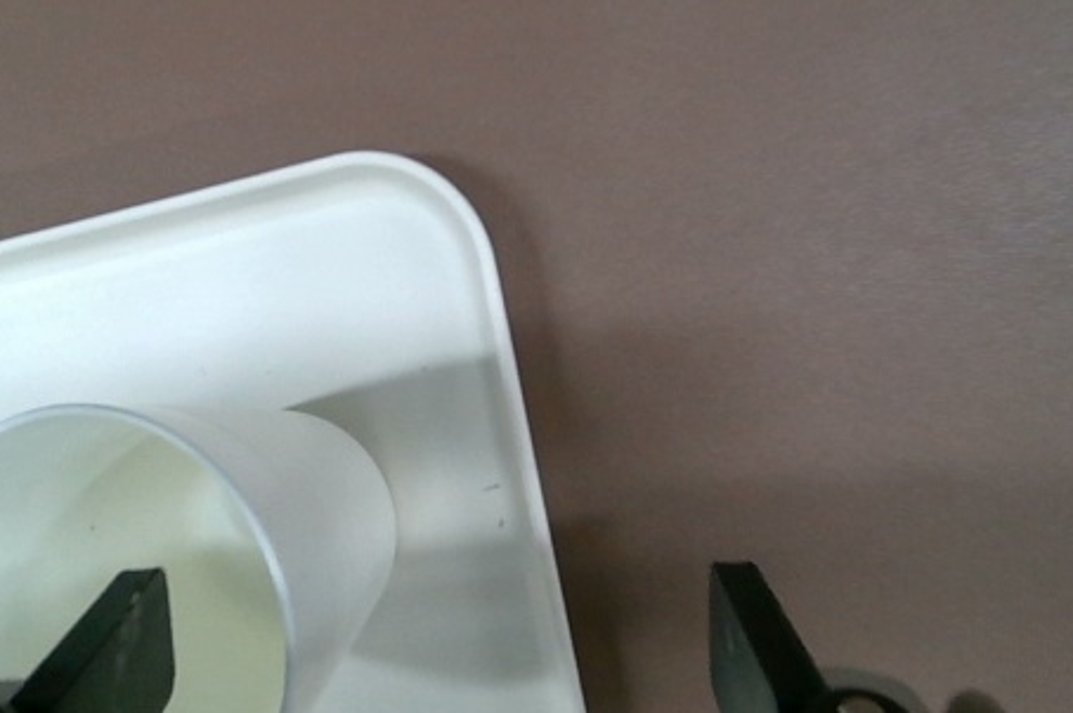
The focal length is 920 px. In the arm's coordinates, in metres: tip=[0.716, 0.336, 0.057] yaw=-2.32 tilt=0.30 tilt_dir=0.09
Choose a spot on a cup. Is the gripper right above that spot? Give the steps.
Cup: pixel (265, 513)
Spot straight below the gripper: (506, 514)
Error right in the image ~ -0.025 m
Error up in the image ~ 0.015 m
Image right, in the arm's axes = (cos(yaw), sin(yaw)) = (cos(-2.32), sin(-2.32)) = (-0.681, -0.732)
Image up, in the arm's axes = (-sin(yaw), cos(yaw)) = (0.732, -0.681)
Move = error right * image right + error up * image up = -0.025 * (-0.681, -0.732) + 0.015 * (0.732, -0.681) = (0.028, 0.008) m
Goal = tip + move = (0.716, 0.336) + (0.028, 0.008) = (0.744, 0.344) m
Distance to move = sqrt(0.028**2 + 0.008**2) = 0.029 m
Lined up (within 0.02 m)? 0.029 >= 0.02, so no
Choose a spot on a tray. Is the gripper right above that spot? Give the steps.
Tray: pixel (329, 289)
Spot straight below the gripper: (506, 514)
Error right in the image ~ -0.044 m
Error up in the image ~ 0.055 m
Image right, in the arm's axes = (cos(yaw), sin(yaw)) = (cos(-2.32), sin(-2.32)) = (-0.681, -0.732)
Image up, in the arm's axes = (-sin(yaw), cos(yaw)) = (0.732, -0.681)
Move = error right * image right + error up * image up = -0.044 * (-0.681, -0.732) + 0.055 * (0.732, -0.681) = (0.070, -0.005) m
Goal = tip + move = (0.716, 0.336) + (0.070, -0.005) = (0.786, 0.331) m
Distance to move = sqrt(0.070**2 + (-0.005)**2) = 0.070 m
Lined up (within 0.02 m)? 0.070 >= 0.02, so no
